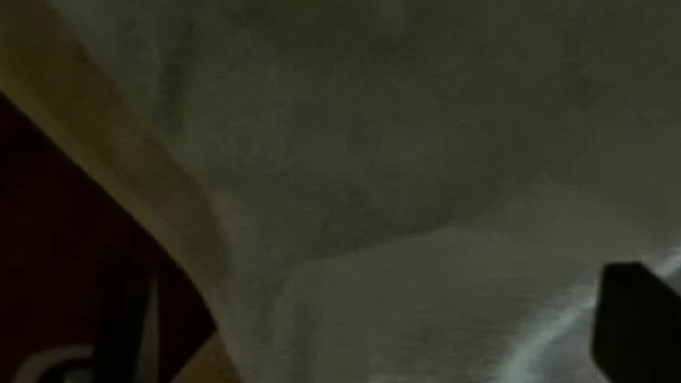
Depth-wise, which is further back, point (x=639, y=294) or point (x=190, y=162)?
point (x=190, y=162)
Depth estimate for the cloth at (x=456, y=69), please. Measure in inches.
9.6in
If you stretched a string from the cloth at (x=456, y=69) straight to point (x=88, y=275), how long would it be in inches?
5.3in
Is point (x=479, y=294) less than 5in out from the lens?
no
